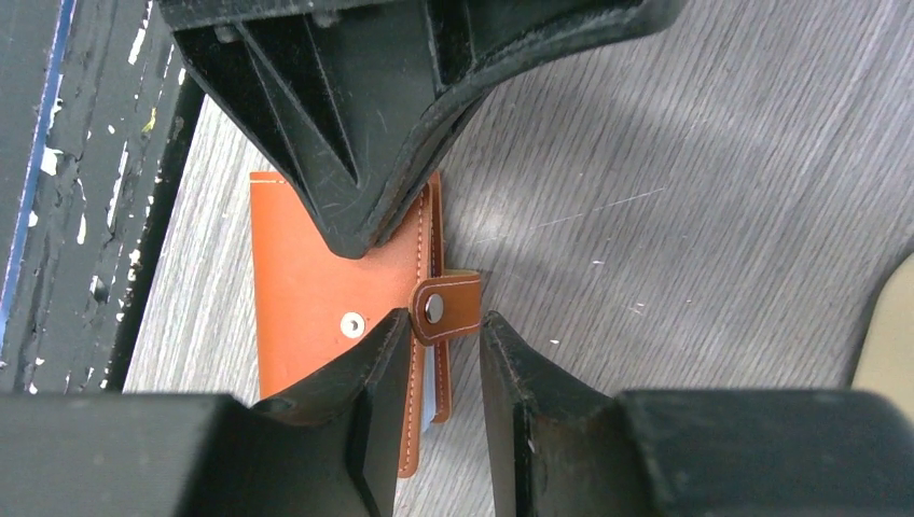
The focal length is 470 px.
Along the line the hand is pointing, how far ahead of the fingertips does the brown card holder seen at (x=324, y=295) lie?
1.2 cm
